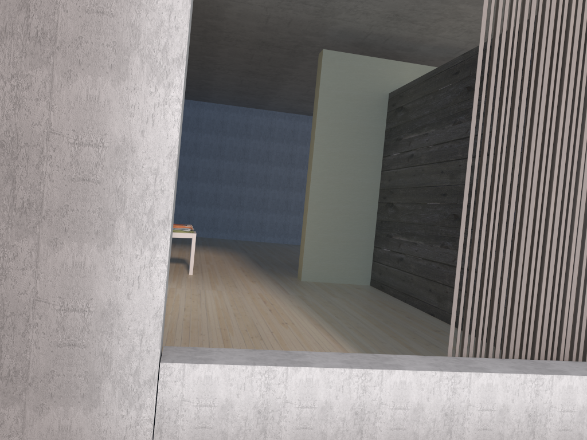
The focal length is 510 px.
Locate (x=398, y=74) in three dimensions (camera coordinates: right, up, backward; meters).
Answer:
(1.16, 1.62, -5.64)

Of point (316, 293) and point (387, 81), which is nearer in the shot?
point (316, 293)

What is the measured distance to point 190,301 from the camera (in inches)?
153

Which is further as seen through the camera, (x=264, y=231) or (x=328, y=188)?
(x=264, y=231)

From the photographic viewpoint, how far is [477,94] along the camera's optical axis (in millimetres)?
1991

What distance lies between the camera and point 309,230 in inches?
217

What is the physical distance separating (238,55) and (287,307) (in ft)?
13.7

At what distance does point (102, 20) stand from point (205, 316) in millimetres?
2279

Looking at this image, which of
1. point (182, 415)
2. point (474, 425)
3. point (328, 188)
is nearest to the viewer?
point (182, 415)

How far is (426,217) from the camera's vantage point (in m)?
4.47

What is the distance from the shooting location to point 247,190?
34.9 ft

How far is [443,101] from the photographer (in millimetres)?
4338

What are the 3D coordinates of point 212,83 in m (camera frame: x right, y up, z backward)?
(-1.38, 2.33, -8.70)

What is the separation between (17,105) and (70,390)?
0.86 meters

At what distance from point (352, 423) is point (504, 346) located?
0.76 metres

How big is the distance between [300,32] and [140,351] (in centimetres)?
491

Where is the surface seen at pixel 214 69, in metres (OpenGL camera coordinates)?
(-1.21, 2.29, -7.74)

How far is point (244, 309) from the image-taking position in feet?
12.3

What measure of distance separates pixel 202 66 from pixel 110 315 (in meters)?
6.66

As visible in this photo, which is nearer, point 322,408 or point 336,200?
point 322,408

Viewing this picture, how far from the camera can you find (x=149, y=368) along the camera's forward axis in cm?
158

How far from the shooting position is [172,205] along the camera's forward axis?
5.16ft

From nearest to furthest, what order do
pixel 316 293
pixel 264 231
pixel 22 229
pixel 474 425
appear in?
1. pixel 22 229
2. pixel 474 425
3. pixel 316 293
4. pixel 264 231
